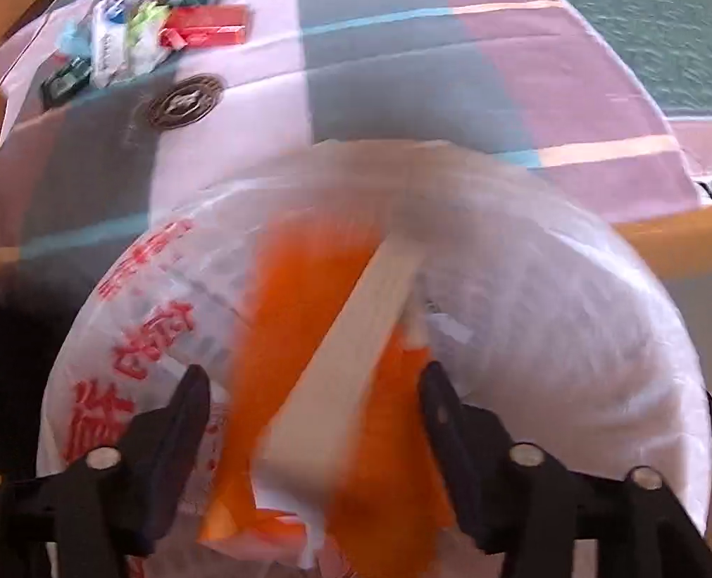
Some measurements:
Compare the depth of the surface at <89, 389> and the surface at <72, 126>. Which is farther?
the surface at <72, 126>
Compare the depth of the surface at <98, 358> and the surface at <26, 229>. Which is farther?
the surface at <26, 229>
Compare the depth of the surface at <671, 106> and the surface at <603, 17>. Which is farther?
the surface at <603, 17>
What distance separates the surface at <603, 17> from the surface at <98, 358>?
0.528m
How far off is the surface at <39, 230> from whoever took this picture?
0.308m
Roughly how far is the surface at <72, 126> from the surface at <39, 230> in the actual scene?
0.141m
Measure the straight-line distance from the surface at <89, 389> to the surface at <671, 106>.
0.459m
